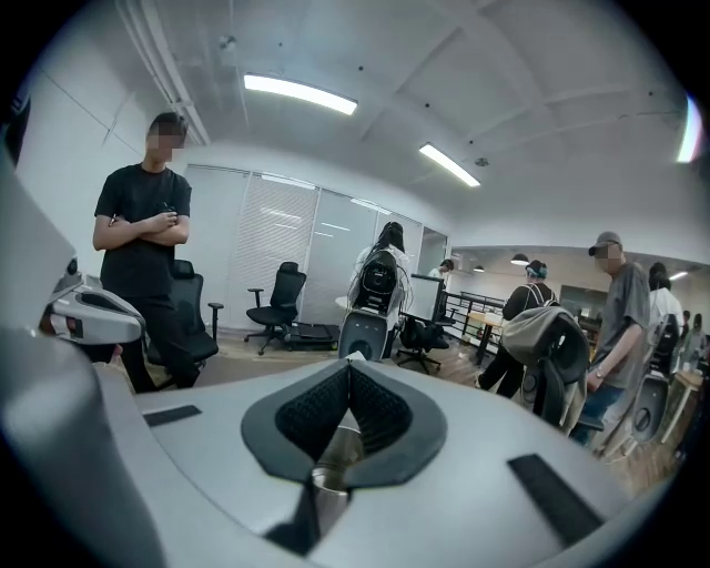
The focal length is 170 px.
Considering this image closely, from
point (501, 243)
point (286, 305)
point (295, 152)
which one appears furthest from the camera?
point (501, 243)

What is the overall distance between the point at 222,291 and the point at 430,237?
414.5cm

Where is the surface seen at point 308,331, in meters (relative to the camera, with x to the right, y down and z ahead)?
(-0.664, 0.728, 2.339)

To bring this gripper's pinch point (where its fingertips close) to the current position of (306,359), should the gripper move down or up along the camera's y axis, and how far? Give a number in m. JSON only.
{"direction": "down", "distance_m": 0.926}

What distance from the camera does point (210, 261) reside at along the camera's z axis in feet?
6.546

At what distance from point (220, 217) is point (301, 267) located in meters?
1.448

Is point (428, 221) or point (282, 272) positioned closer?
point (282, 272)

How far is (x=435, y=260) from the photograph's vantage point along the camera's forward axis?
3.706 m

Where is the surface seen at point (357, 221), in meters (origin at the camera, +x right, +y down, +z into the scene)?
(0.055, -1.026, 2.768)

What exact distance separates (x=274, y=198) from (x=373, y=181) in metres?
1.732

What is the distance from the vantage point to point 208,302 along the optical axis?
2.031 m

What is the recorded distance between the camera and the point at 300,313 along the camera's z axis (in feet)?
8.502

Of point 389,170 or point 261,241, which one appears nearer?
point 261,241

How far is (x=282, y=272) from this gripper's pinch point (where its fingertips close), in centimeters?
242.8

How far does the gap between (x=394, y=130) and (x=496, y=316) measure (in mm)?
3457

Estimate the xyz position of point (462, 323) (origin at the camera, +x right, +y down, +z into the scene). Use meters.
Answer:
(2.417, 0.950, 3.333)

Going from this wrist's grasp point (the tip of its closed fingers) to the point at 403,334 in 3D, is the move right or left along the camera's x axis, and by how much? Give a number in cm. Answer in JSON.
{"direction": "right", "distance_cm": 65.1}

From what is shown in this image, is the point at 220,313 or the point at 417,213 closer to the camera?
the point at 220,313

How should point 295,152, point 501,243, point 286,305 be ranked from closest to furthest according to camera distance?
point 286,305 → point 295,152 → point 501,243

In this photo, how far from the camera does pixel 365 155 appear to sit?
2639 mm

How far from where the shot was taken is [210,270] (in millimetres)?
2009

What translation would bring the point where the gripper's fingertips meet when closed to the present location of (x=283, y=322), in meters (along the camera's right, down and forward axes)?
(-0.879, 0.460, 1.860)

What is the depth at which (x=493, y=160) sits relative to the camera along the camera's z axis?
2.188 metres

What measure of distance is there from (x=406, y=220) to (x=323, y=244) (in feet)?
5.733

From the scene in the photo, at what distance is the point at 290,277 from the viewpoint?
7.402ft

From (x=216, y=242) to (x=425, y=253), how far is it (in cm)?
390.7

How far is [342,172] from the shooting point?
100.43 inches
